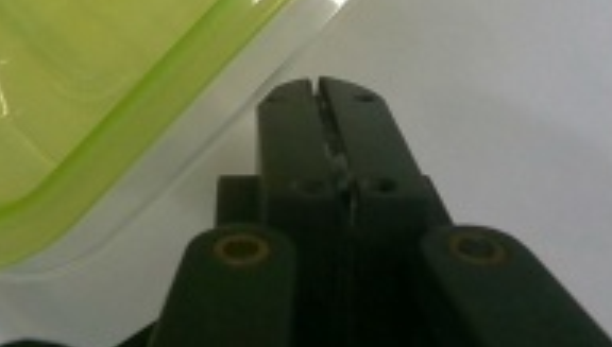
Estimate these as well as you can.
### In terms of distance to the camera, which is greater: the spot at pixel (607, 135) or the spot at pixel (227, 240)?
the spot at pixel (607, 135)

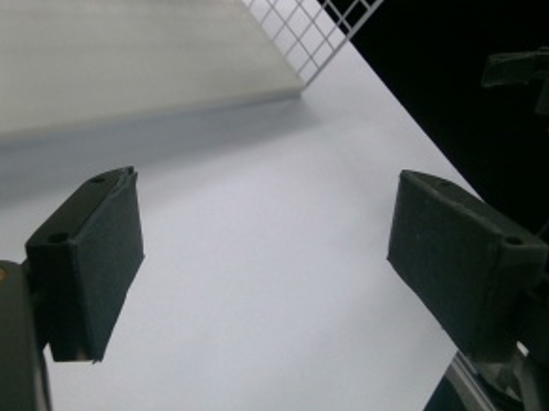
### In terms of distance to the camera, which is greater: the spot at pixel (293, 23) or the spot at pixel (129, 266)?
the spot at pixel (293, 23)

